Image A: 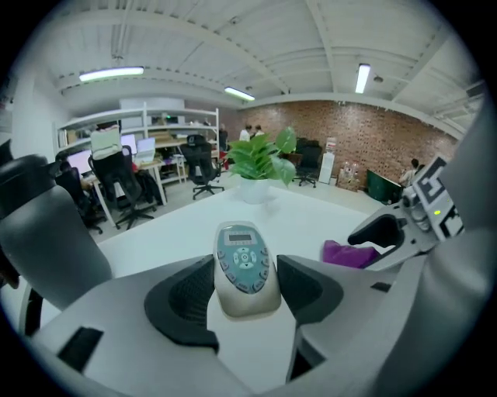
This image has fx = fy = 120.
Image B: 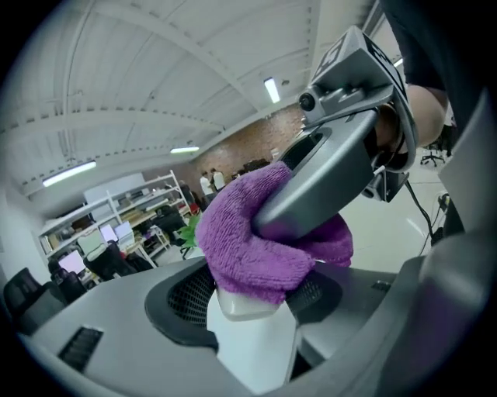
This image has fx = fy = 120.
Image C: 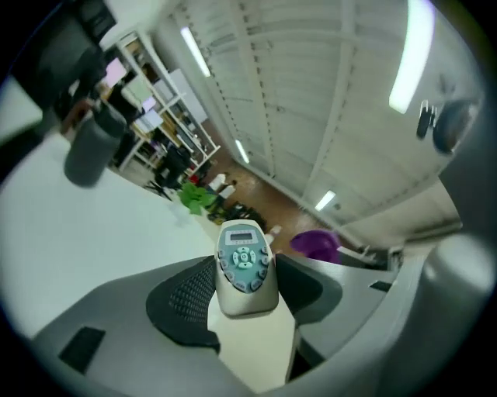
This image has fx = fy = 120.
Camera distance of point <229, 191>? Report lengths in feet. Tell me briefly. The distance between the lens and point <229, 191> is 13.8 ft.
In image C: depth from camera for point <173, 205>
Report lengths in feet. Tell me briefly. The picture puts point <173, 205> at a depth of 2.1 ft.
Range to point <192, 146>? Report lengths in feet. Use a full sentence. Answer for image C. The estimated depth of point <192, 146> from the camera is 11.5 ft.
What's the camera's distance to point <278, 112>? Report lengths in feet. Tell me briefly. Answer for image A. The scene depth at point <278, 112> is 11.6 ft.
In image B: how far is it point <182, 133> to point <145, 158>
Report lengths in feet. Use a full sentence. The actual distance between point <182, 133> and point <145, 158> is close to 4.8 ft.
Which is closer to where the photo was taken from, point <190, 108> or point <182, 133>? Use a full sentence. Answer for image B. Of point <182, 133> and point <190, 108>, the one nearer the lens is point <190, 108>.
